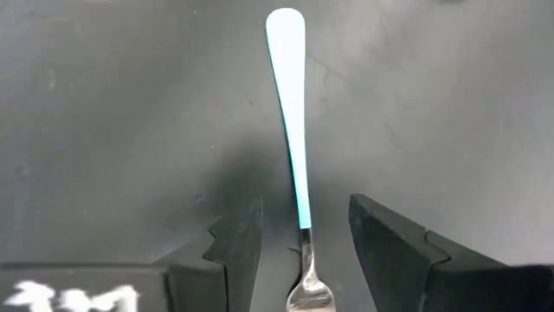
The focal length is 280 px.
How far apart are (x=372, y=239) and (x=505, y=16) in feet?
0.562

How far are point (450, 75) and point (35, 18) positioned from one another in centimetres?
22.4

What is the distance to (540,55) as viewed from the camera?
0.164m

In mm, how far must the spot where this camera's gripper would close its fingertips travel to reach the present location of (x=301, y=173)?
36

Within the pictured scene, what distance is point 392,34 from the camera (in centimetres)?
15.5

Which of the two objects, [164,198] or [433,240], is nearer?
[433,240]

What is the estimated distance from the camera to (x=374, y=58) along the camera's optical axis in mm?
154

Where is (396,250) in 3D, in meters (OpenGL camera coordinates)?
(0.030, -0.024, -0.069)

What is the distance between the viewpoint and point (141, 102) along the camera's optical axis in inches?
5.60

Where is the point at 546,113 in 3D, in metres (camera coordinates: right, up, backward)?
(0.161, 0.026, -0.164)

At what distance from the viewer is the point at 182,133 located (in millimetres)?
144

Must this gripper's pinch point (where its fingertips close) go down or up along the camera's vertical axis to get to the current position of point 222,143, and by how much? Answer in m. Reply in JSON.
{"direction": "up", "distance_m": 0.026}

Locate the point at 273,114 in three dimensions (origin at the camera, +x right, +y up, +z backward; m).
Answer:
(-0.003, 0.023, -0.149)

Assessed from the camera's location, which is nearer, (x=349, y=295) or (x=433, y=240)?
(x=433, y=240)

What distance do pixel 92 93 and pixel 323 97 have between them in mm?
121

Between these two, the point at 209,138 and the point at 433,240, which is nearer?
the point at 433,240

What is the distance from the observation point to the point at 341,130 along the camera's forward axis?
15.2 cm

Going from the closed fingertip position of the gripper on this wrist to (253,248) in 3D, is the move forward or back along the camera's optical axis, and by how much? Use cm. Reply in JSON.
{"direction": "back", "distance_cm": 2.5}

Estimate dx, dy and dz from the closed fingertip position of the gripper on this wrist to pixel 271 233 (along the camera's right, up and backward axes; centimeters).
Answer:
(-1.4, -2.2, -3.9)

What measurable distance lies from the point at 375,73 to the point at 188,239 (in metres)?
0.136

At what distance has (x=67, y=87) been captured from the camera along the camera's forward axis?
13.9 cm

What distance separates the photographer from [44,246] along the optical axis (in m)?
0.137

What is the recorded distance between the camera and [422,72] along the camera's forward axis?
157 millimetres

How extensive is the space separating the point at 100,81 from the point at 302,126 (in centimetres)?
10.6

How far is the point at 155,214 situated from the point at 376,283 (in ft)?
0.367
